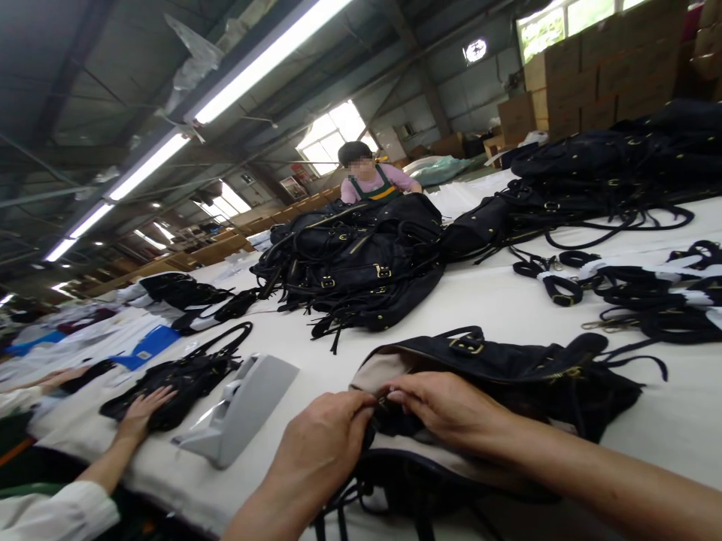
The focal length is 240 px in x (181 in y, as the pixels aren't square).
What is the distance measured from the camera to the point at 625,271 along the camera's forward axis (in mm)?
347

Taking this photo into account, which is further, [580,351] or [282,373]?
[282,373]

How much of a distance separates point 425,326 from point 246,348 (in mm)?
574

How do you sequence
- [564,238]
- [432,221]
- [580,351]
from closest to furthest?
[580,351] → [564,238] → [432,221]

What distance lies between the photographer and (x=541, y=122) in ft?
9.994

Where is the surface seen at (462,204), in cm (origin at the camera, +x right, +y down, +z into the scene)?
(47.7, -40.7, 105.2)

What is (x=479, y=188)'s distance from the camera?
1.179 meters

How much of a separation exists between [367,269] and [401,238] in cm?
15.5

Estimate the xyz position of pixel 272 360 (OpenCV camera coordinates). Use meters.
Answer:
(-0.186, 0.255, 0.529)

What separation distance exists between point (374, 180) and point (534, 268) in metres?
1.298

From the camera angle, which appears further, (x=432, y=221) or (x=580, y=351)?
(x=432, y=221)

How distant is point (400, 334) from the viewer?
19.72 inches

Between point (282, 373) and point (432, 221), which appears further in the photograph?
point (432, 221)

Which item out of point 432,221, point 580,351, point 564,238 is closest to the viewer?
point 580,351

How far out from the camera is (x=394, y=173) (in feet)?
4.948

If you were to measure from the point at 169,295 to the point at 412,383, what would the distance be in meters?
1.411

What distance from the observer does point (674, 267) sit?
1.033 ft

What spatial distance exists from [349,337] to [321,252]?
0.314 meters

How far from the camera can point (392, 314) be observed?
1.679 ft

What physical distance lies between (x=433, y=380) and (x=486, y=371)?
0.210 ft

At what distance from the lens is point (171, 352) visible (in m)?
1.059

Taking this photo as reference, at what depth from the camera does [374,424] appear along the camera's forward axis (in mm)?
297

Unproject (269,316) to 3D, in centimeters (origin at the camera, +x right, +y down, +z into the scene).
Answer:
(-33.4, 22.5, 92.0)
